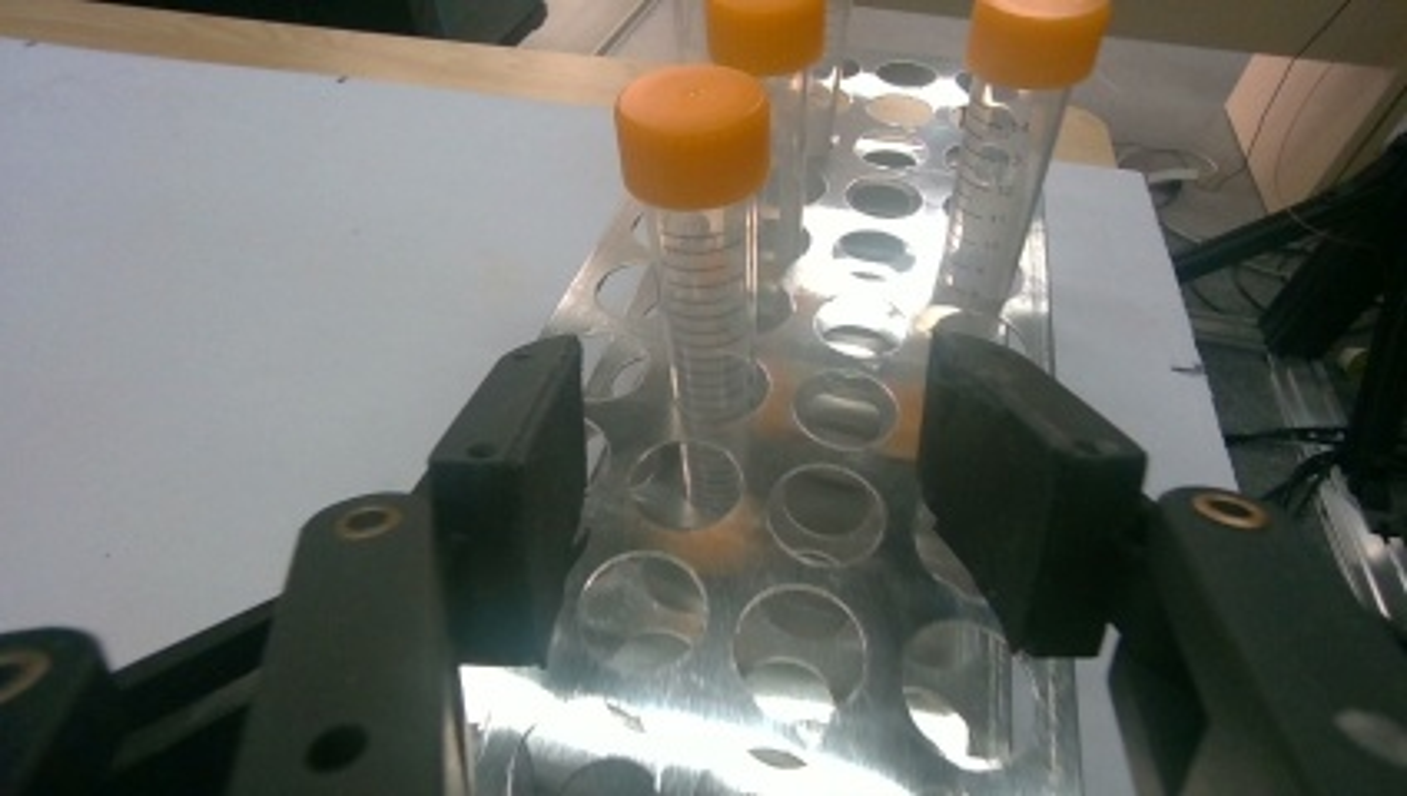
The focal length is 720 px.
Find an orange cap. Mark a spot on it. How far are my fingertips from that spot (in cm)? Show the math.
Where the fingertips would meet: pixel (759, 440), depth ≈ 11.2 cm
Orange cap: pixel (691, 107), depth ≈ 9.7 cm
Forward = object depth − fingertip depth = 9.7 − 11.2 = -1.5 cm
Right of the fingertips ≈ -1.0 cm
Down from the fingertips ≈ -4.5 cm
Distance = √(forward² + right² + down²) = √((-1.5)² + (-1.0)² + (-4.5)²) = 4.8 cm
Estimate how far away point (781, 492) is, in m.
0.120
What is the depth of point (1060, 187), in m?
0.314
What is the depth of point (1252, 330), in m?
1.258
